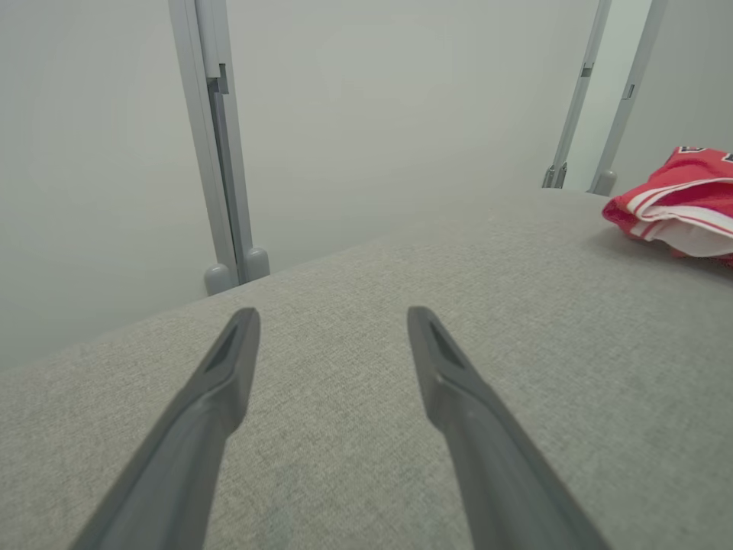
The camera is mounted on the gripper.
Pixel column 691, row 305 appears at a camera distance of 0.273 m.
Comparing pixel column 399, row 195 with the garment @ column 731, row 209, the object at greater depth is pixel column 399, row 195.
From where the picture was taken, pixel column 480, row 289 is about 0.278 m away.
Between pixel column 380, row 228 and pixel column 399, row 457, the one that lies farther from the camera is pixel column 380, row 228.
